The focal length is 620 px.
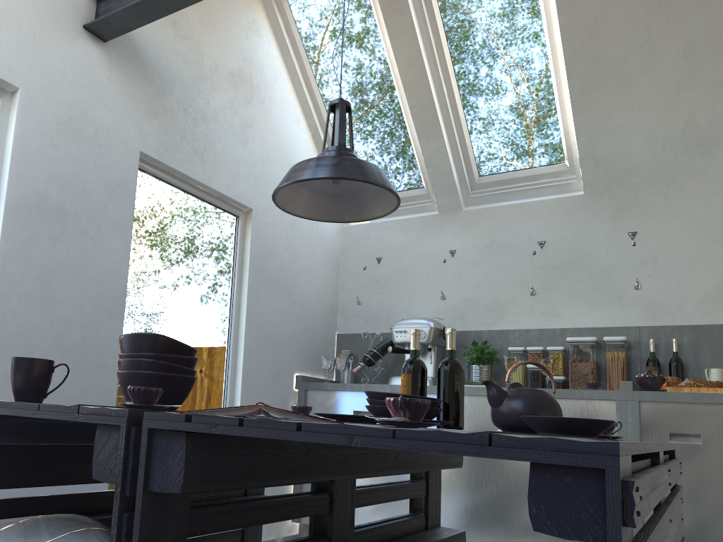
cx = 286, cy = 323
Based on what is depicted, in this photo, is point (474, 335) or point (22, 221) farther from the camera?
point (474, 335)

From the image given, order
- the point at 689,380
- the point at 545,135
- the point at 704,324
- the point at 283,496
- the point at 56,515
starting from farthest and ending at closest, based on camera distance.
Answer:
1. the point at 545,135
2. the point at 704,324
3. the point at 689,380
4. the point at 56,515
5. the point at 283,496

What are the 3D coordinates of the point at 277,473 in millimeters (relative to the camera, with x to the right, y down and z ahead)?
(-20, 314, 1290)

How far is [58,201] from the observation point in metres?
2.81

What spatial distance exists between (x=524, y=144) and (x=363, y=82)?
1188mm

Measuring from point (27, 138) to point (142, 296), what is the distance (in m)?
0.97

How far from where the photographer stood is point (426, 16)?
3.85 meters

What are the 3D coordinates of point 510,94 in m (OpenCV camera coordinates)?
(1.47, -1.48, 3.99)

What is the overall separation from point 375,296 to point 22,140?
283 cm

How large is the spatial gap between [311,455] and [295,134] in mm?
3517

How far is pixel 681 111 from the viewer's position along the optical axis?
349 cm

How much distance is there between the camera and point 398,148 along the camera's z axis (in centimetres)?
457

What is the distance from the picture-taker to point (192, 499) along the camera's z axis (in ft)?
7.79

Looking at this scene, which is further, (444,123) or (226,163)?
(444,123)

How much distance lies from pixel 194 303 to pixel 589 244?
253 cm

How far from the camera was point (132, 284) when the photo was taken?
10.7 ft

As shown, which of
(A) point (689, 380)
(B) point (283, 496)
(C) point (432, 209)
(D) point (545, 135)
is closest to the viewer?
(B) point (283, 496)

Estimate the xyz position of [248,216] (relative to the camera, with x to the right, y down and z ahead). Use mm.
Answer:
(-235, -703, 4042)

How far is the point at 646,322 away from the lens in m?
3.70

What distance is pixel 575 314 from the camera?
393 cm

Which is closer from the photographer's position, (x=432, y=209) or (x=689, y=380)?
(x=689, y=380)

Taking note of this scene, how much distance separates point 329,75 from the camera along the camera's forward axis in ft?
14.6

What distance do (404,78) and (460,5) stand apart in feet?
1.73
